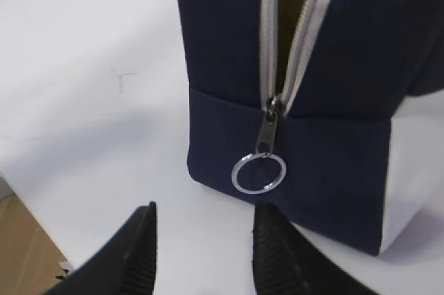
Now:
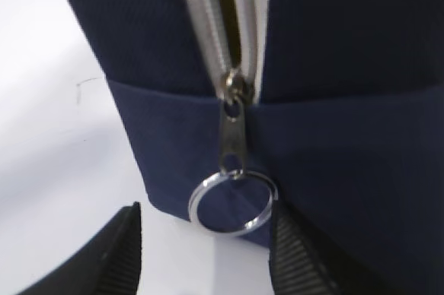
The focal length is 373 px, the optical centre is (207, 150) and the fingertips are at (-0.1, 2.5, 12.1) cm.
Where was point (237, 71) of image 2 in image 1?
[278, 96]
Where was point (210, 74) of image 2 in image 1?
[261, 96]
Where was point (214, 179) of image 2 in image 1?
[250, 156]
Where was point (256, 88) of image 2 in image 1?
[287, 107]
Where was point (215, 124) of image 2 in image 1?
[257, 124]
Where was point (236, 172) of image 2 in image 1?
[265, 154]
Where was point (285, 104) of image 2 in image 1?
[302, 118]
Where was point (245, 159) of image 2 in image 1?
[272, 147]
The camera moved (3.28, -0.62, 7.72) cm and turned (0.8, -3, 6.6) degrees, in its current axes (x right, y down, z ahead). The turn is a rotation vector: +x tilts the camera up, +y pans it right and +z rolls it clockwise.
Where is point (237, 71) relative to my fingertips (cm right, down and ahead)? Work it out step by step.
In image 1: (278, 96)
Lens distortion: small
With the camera's turn undone = (278, 96) rotated by (-0.8, 3, -6.6) degrees = (292, 92)
Parallax in x = 292 - 237 = 55 px
Pixels from centre = 292 - 207 = 85 px
Depth = (focal length · move right - pixels from centre · move ahead) / parallax = (373 · 3.28 - 85 · 7.72) / 55 = (1223.44 - 656.2) / 55 = 567.24 / 55 = 10.3 cm
Right of the camera = (x - centre x) · depth / focal length = (237 - 207) · 10.3 / 373 = 0.8 cm
Down from the camera = (y - centre y) · depth / focal length = (71 - 150) · 10.3 / 373 = -2.2 cm
Offset = (right, down, depth) - fingertips = (0.8, -2.2, 10.3) - (-0.1, 2.5, 12.1) = (0.9, -4.7, -1.8) cm
If I closed now, would that point be between the fingertips? no
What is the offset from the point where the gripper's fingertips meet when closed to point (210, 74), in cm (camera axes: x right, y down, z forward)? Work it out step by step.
In image 1: (261, 96)
Lens distortion: small
With the camera's turn undone = (261, 96) rotated by (-0.8, 3, -6.6) degrees = (275, 94)
Parallax in x = 275 - 210 = 65 px
Pixels from centre = 275 - 207 = 68 px
Depth = (focal length · move right - pixels from centre · move ahead) / parallax = (373 · 3.28 - 68 · 7.72) / 65 = (1223.44 - 524.96) / 65 = 698.48 / 65 = 10.7 cm
Right of the camera = (x - centre x) · depth / focal length = (210 - 207) · 10.7 / 373 = 0.1 cm
Down from the camera = (y - centre y) · depth / focal length = (74 - 150) · 10.7 / 373 = -2.2 cm
Offset = (right, down, depth) - fingertips = (0.1, -2.2, 10.7) - (-0.1, 2.5, 12.1) = (0.2, -4.7, -1.4) cm
If I closed now, would that point be between the fingertips? no
